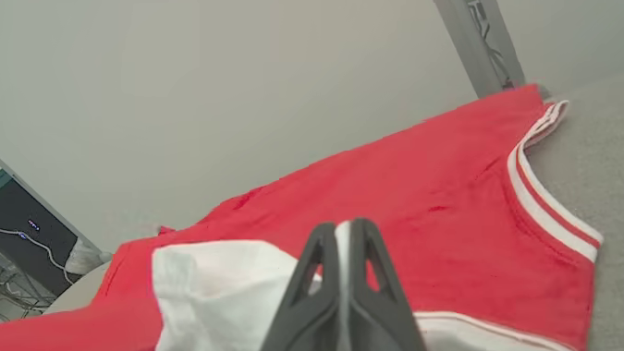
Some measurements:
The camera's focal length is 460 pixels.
<question>Give me the depth of the surface at (x=63, y=32). (Unit: centimeters)</question>
<answer>Around 79.7 centimeters.</answer>
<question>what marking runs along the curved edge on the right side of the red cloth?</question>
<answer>there are white stripes with a thin red line between them.</answer>
<question>At what distance from the camera does the surface at (x=526, y=155) appear in centimeters?</question>
<answer>28.2 centimeters.</answer>
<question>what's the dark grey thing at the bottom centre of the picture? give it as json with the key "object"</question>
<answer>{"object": "gripper"}</answer>
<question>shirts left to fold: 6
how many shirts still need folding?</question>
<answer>there are 6 shirts left to fold.</answer>
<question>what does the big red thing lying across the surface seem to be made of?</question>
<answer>it looks like it's made of soft fabric.</answer>
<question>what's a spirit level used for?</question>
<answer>it's used to check whether a surface is perfectly horizontal or vertical.</answer>
